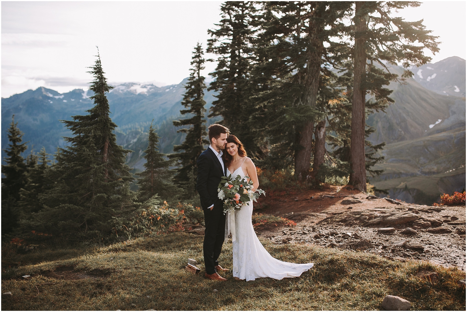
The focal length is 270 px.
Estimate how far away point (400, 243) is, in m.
5.82
